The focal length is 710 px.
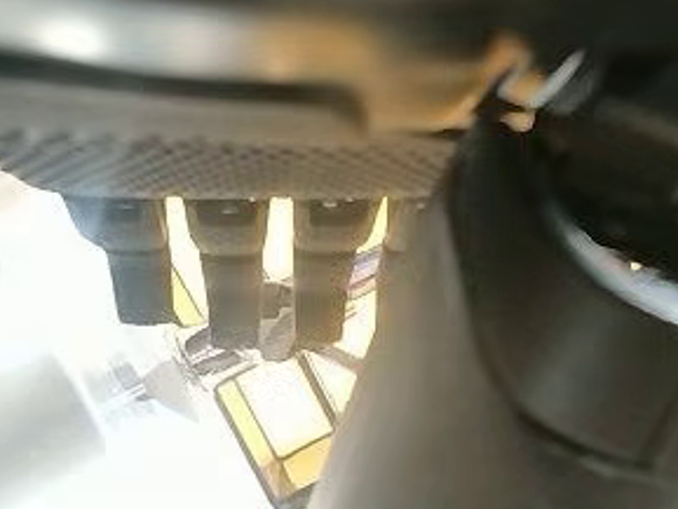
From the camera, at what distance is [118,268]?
133 millimetres

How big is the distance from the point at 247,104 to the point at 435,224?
1.9cm

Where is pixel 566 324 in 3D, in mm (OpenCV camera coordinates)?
(15, 5, 48)

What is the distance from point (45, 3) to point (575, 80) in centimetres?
3.8

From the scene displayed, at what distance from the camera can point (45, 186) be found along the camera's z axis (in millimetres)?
87

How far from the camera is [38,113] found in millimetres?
63

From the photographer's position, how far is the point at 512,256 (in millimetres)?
51

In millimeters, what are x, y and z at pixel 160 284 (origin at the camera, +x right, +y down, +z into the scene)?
(-35, 6, 137)

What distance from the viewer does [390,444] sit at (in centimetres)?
5.8

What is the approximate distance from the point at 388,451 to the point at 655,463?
0.021m

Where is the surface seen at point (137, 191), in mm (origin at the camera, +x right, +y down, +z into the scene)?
(-24, -7, 88)

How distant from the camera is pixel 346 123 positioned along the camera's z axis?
0.067 m

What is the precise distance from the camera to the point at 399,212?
0.321 ft

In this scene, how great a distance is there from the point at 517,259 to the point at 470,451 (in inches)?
0.57

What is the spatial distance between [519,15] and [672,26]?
1.1cm

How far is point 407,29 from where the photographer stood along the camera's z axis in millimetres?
56

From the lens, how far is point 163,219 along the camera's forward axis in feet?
0.400
